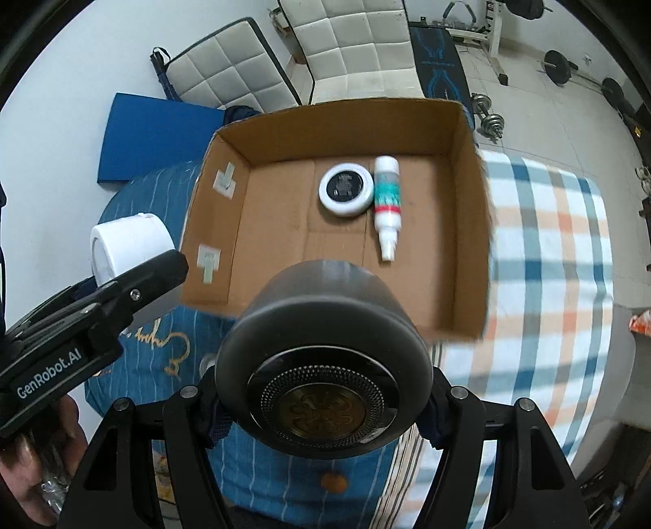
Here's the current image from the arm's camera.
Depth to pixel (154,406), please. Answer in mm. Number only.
67

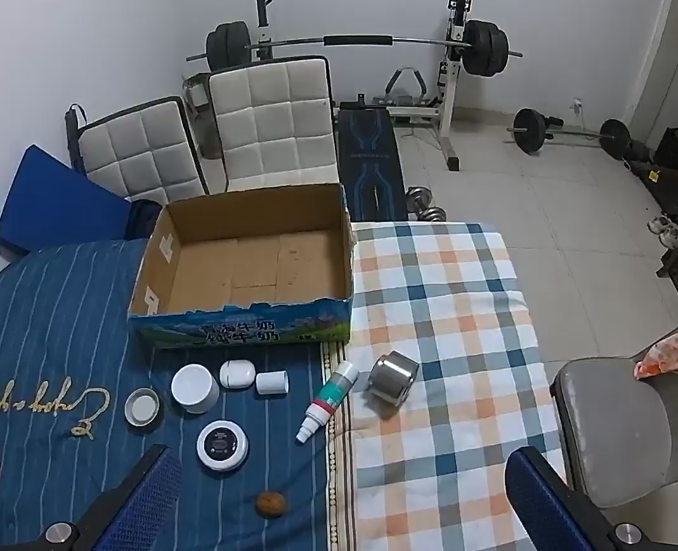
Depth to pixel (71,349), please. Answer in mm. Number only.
581

